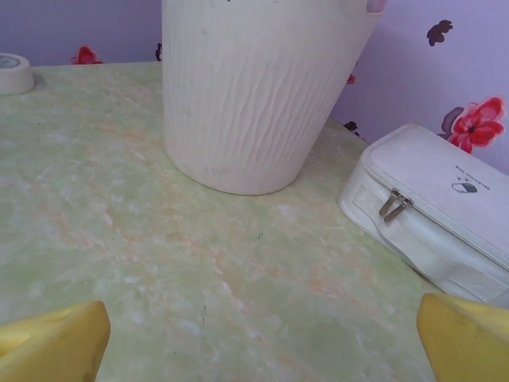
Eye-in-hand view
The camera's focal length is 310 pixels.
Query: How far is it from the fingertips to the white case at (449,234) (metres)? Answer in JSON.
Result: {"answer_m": 0.336}
